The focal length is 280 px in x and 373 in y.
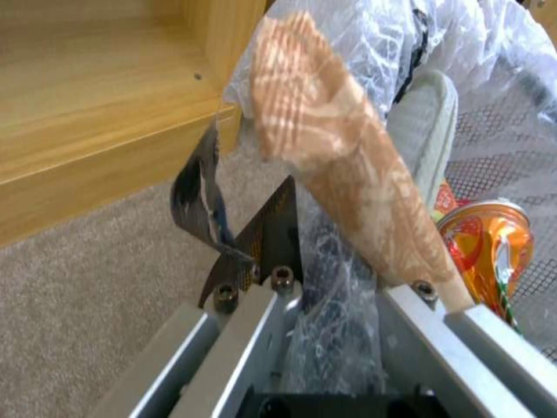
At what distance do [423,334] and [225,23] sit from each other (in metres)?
0.489

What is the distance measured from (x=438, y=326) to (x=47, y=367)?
1.358 feet

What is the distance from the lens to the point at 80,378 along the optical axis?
1.087ft

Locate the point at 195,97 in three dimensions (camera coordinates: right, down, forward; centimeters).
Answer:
(-13.3, -14.0, 46.1)

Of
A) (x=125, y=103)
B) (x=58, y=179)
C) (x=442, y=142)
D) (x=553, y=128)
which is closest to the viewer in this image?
(x=442, y=142)

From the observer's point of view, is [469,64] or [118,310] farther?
[118,310]

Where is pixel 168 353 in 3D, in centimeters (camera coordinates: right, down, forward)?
(-2.9, 2.8, 7.4)

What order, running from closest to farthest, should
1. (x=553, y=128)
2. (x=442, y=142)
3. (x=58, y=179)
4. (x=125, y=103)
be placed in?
(x=442, y=142)
(x=553, y=128)
(x=58, y=179)
(x=125, y=103)

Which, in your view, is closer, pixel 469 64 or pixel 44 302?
pixel 469 64

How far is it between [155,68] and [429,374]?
502 millimetres

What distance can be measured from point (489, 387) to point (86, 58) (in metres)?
0.535

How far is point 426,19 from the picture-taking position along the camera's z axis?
0.129 metres

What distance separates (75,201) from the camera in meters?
0.387

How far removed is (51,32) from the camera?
1.409 feet

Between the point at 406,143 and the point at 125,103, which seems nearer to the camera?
the point at 406,143

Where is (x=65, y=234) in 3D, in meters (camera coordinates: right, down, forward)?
(-0.296, 0.025, 0.393)

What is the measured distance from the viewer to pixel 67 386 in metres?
0.324

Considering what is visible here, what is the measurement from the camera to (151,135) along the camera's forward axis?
0.400m

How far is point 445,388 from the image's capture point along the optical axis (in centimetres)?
6.8

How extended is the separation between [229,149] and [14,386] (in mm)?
382

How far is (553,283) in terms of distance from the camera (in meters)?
0.187

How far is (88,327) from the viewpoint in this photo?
35.5cm

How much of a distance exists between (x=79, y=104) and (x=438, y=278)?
45.1 centimetres
